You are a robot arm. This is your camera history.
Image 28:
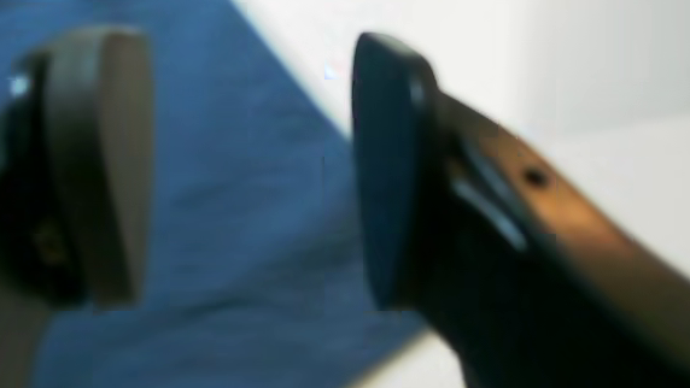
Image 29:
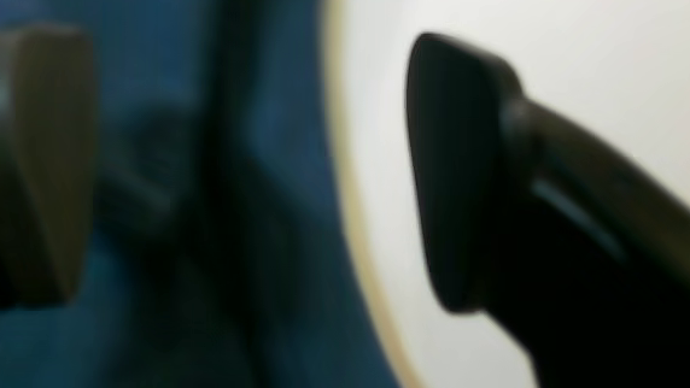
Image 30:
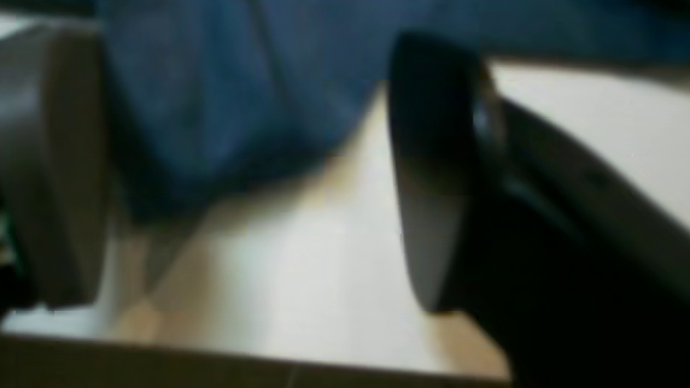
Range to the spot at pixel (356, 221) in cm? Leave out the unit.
14.5

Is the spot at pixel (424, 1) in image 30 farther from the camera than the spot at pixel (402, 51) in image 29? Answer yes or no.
no

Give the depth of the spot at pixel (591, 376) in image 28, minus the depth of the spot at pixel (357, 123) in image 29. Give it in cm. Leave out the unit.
-8.8

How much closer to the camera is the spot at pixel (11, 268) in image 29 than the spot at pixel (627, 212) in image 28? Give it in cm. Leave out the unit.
20.7

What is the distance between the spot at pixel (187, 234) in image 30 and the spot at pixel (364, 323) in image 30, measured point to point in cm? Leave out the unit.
4.7

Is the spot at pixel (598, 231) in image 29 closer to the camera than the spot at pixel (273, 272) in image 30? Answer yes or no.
yes

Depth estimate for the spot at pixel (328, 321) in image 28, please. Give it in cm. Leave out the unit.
24.3

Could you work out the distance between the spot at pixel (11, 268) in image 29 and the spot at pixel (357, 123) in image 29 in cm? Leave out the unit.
9.2

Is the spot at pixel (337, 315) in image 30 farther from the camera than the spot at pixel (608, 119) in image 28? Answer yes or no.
no

